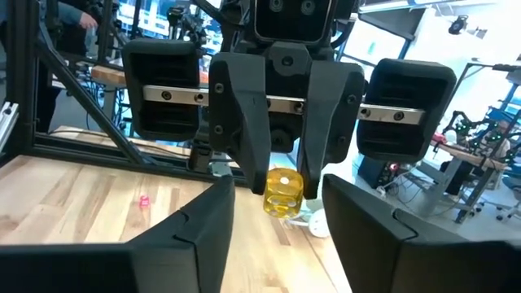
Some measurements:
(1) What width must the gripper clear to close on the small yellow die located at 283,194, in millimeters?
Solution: Approx. 13 mm.
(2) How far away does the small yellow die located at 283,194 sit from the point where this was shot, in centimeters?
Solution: Approx. 9.0 cm.
